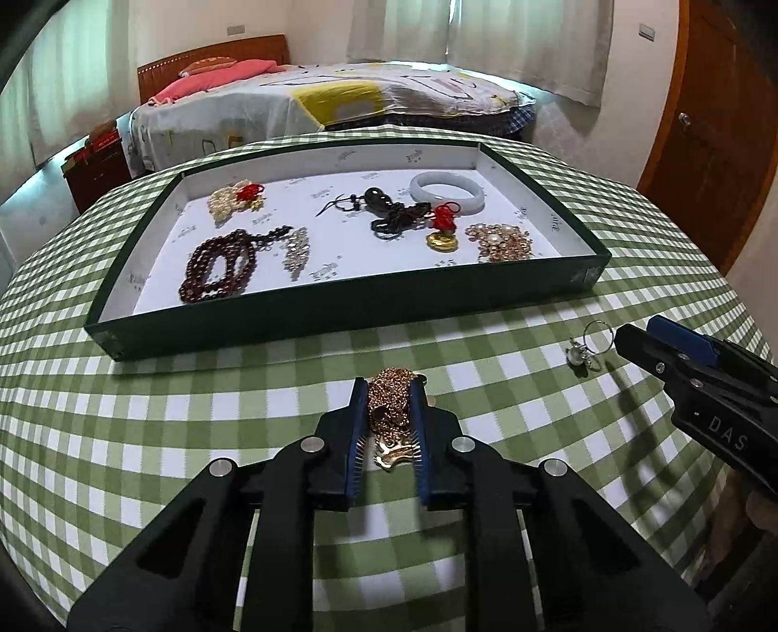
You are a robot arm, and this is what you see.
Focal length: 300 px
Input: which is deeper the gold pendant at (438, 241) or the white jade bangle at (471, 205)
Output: the white jade bangle
